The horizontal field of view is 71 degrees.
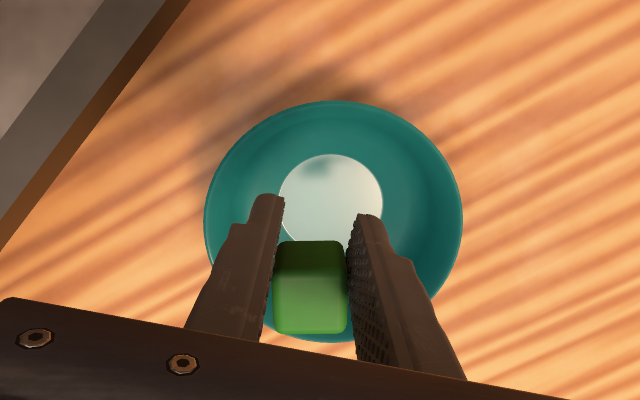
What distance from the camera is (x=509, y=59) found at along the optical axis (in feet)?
0.909

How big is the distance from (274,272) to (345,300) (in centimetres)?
2.8

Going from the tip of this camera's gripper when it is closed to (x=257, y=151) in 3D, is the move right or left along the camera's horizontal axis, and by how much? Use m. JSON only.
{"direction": "left", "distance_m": 0.035}

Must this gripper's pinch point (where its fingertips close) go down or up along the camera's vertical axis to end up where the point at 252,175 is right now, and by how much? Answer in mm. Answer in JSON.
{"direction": "up", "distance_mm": 28}

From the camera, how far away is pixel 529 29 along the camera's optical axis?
0.272 metres

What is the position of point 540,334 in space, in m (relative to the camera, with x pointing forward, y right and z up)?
(0.338, 0.167, -0.102)

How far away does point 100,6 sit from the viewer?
17.8 centimetres

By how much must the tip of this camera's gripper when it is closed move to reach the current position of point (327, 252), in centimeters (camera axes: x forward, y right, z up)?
(-1.2, 0.5, -0.7)

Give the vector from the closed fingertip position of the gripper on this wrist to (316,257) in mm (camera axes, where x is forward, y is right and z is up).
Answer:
(-17, 1, -9)

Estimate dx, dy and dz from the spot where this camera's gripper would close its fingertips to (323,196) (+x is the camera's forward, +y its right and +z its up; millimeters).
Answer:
(110, 4, 15)

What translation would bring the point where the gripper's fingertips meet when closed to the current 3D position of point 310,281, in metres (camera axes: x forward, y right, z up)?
(-0.026, -0.001, -0.016)

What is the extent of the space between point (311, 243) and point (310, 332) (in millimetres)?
35

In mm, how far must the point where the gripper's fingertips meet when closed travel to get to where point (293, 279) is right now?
31

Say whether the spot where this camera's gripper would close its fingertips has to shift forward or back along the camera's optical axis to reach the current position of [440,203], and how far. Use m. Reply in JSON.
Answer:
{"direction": "forward", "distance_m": 0.078}

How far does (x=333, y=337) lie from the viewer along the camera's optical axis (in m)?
0.274

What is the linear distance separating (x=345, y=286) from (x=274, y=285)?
26 millimetres

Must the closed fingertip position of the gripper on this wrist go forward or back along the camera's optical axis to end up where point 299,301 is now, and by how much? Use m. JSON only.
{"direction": "back", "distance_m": 0.023}

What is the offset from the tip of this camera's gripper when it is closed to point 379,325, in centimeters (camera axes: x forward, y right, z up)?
(-7.3, 1.7, -1.9)

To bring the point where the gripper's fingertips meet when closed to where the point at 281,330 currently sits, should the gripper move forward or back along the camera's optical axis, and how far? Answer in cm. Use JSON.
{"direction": "back", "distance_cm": 1.9}

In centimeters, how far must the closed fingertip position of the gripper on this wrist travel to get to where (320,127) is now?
10.3
